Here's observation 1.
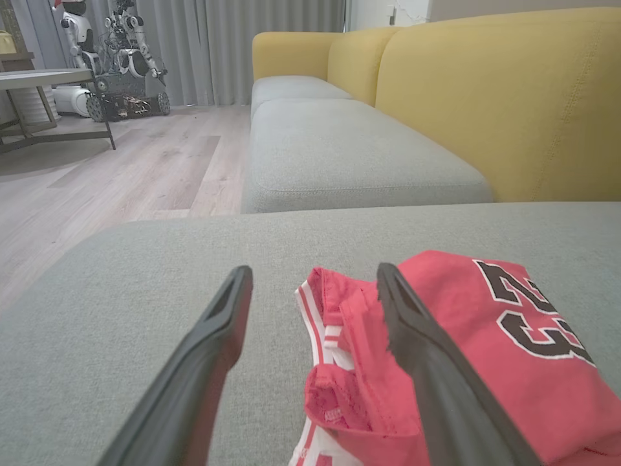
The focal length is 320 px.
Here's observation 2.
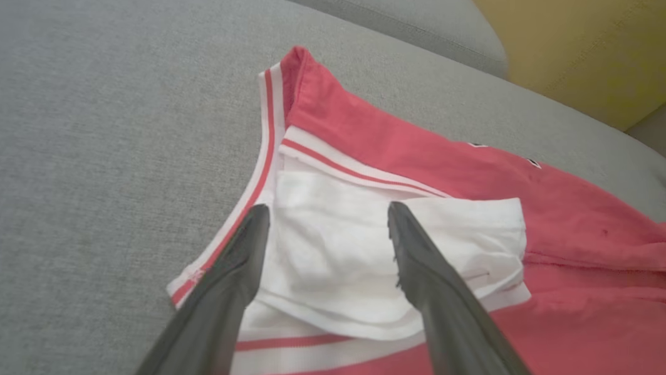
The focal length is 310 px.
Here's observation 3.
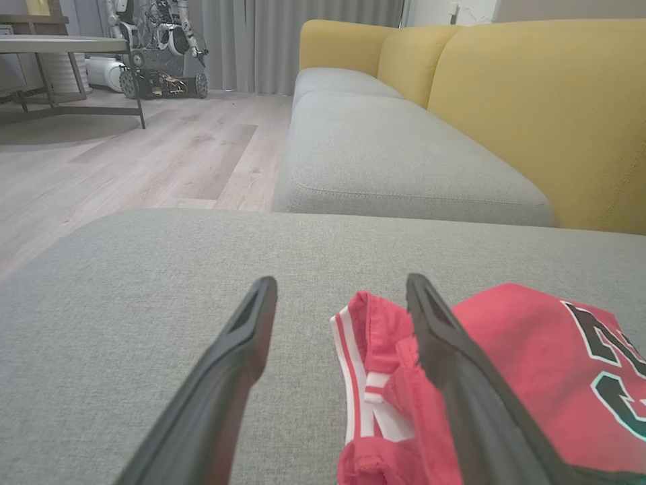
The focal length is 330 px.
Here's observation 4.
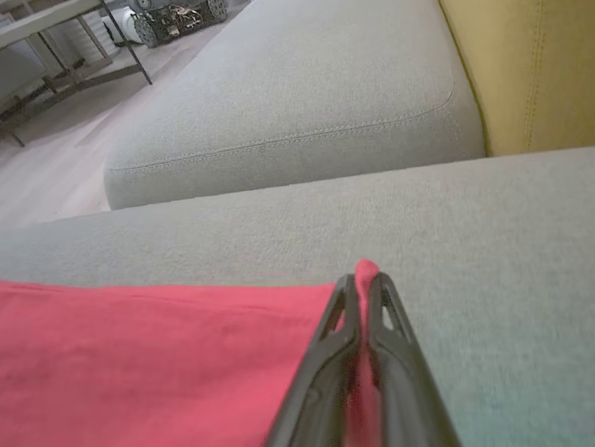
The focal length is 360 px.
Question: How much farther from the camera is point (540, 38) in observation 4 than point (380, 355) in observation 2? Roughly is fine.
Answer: 7 inches

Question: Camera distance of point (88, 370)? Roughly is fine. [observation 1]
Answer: About 9 inches

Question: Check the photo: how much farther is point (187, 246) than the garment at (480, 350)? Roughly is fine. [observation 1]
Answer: About 7 inches

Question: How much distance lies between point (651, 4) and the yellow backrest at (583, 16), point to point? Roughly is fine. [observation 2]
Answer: About 4 inches

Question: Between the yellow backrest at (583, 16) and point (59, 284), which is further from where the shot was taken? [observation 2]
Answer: The yellow backrest at (583, 16)

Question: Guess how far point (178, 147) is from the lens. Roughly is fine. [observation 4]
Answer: About 21 inches

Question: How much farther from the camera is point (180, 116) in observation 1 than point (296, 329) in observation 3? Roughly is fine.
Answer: 106 inches

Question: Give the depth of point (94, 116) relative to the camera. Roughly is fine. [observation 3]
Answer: About 86 inches

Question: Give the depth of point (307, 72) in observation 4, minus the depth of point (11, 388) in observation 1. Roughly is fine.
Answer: 13 inches

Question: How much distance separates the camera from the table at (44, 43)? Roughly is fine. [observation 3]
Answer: About 59 inches

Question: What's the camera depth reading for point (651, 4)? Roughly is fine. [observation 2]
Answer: About 19 inches

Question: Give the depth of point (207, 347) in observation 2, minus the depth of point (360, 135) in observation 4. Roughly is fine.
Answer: -15 inches

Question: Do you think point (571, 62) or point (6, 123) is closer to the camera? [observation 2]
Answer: Point (6, 123)

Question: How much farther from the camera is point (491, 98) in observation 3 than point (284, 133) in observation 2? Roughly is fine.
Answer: 31 inches

